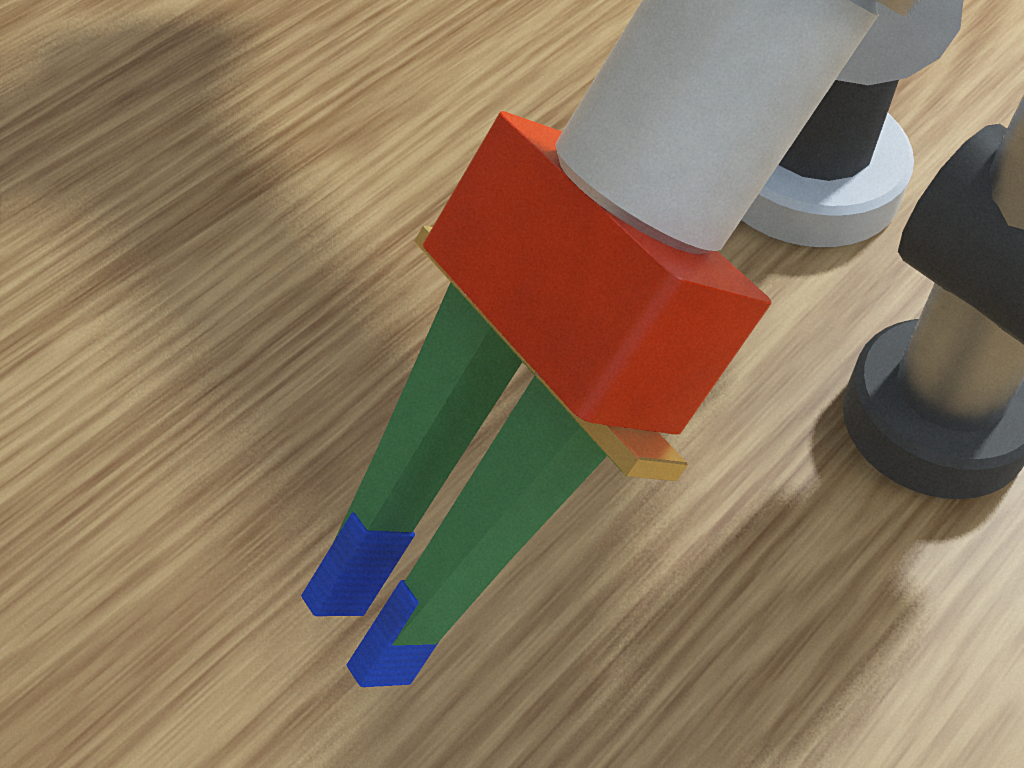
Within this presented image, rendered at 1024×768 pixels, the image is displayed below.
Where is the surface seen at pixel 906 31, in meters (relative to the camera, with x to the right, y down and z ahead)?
(0.207, -0.185, 0.774)

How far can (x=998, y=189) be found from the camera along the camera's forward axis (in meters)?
0.667

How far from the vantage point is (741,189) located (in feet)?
1.131

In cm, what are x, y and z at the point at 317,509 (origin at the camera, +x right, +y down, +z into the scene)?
(-10.0, 6.4, 75.4)

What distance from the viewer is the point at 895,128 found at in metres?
0.916

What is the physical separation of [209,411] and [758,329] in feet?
1.030

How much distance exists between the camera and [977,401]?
2.461ft

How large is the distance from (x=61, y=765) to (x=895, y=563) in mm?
418

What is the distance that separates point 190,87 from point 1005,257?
0.530 m

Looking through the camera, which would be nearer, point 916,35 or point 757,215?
point 916,35

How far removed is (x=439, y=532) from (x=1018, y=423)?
48.3cm

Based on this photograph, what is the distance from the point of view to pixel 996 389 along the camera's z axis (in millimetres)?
743

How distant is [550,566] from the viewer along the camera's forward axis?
2.436ft

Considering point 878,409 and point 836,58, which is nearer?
point 836,58

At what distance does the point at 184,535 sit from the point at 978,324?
40.4 centimetres

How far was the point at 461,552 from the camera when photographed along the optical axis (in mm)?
381

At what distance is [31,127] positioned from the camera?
91.4 centimetres

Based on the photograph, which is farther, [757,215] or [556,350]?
[757,215]

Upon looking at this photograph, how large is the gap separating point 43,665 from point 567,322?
43.8 cm

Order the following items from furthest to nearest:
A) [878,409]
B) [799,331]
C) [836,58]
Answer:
[799,331] > [878,409] > [836,58]

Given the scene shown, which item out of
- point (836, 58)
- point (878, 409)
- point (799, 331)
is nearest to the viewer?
point (836, 58)

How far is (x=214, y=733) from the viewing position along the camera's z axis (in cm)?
67.5

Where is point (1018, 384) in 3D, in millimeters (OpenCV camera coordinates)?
(259, 0, 754)
